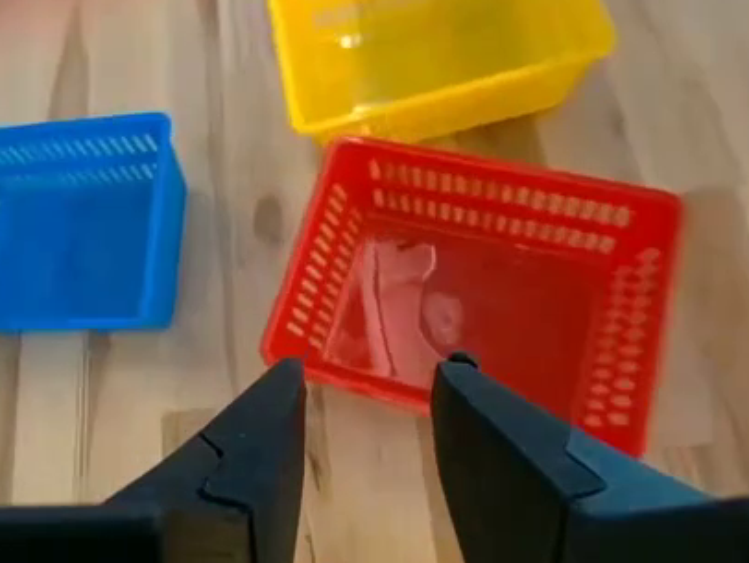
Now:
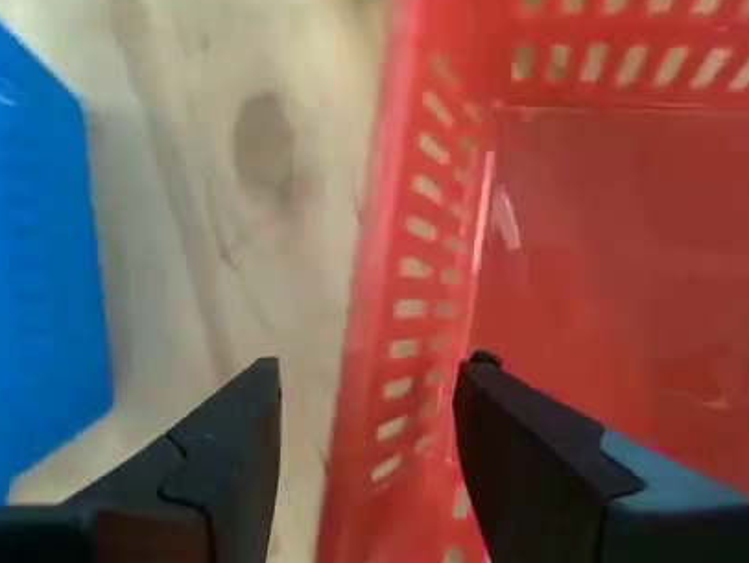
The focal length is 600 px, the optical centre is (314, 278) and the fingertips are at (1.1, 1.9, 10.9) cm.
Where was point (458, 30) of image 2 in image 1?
[347, 179]
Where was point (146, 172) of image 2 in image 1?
[210, 221]
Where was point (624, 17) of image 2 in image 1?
[421, 188]
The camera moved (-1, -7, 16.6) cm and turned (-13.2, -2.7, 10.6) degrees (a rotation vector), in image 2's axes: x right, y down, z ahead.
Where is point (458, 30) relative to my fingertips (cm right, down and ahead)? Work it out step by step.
Match in image 1: (347, 179)
Lens distortion: small
With the camera's turn undone = (347, 179) rotated by (13.2, 2.7, -10.6) degrees = (345, 21)
Disparity in x = 345 - 458 = -113 px
Pixels from centre = 345 - 314 = 31 px
Depth = (focal length * move right - pixels from centre * move ahead) / disparity = (600 * (-1) - 31 * 16.6) / (-113) = (-600 - 514.6) / (-113) = -1114.6 / (-113) = 9.9 cm
Right of the camera = (x - centre x) * depth / focal length = (458 - 314) * 9.9 / 600 = 2.4 cm
Down from the camera = (y - centre y) * depth / focal length = (30 - 278) * 9.9 / 600 = -4.1 cm
From the fingertips = (right, down, depth) - fingertips = (2.4, -4.1, 9.9) - (1.1, 1.9, 10.9) = (1.3, -6.0, -1.0) cm
Is that point where the fingertips would close? no
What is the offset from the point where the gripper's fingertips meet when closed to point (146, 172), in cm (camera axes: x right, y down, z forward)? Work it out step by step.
Match in image 1: (210, 221)
Lens distortion: small
With the camera's turn undone = (210, 221) rotated by (13.2, 2.7, -10.6) degrees = (213, 96)
Disparity in y = 96 - 172 = -76 px
Pixels from centre = 96 - 278 = -182 px
Depth = (focal length * move down - pixels from centre * move ahead) / disparity = (600 * (-7) - (-182) * 16.6) / (-76) = (-4200 - (-3021.2)) / (-76) = -1178.8 / (-76) = 15.5 cm
Right of the camera = (x - centre x) * depth / focal length = (146 - 314) * 15.5 / 600 = -4.3 cm
Down from the camera = (y - centre y) * depth / focal length = (172 - 278) * 15.5 / 600 = -2.7 cm
From the fingertips = (right, down, depth) - fingertips = (-4.3, -2.7, 15.5) - (1.1, 1.9, 10.9) = (-5.4, -4.6, 4.6) cm
Is that point where the fingertips would close? no
